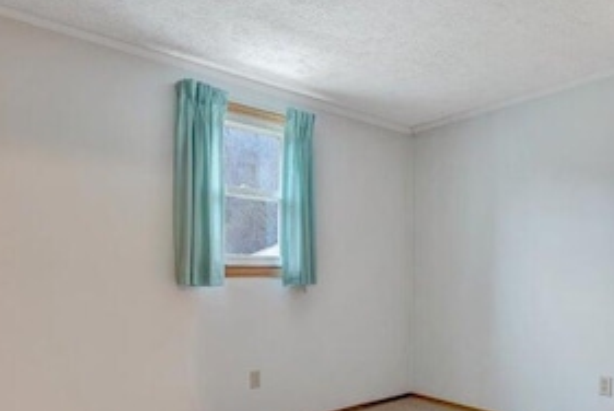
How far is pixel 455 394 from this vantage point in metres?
3.93

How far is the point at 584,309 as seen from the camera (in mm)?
3148

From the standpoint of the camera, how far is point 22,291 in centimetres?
268

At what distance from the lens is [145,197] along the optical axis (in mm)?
3113

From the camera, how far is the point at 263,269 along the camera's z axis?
356cm

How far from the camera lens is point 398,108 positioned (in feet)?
13.4

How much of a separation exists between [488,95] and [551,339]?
5.70 feet

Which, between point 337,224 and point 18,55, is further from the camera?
point 337,224

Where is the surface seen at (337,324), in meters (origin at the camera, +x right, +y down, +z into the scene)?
(0.26, 0.92, 3.91)

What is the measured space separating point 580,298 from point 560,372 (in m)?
0.51

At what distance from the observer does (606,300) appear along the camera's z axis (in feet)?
9.97

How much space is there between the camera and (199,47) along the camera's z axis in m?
3.16

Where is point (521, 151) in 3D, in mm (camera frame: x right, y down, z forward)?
(1536, -350, 3684)

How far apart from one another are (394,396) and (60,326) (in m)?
2.63

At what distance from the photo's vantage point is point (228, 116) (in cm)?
358

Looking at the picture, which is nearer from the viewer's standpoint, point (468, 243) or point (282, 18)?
point (282, 18)

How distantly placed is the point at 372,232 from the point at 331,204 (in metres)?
0.47

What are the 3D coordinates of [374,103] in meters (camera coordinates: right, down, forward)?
(0.54, -0.70, 4.01)

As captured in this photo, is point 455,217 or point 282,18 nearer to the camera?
point 282,18

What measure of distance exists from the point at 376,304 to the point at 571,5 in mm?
2510

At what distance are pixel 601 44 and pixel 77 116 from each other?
110 inches
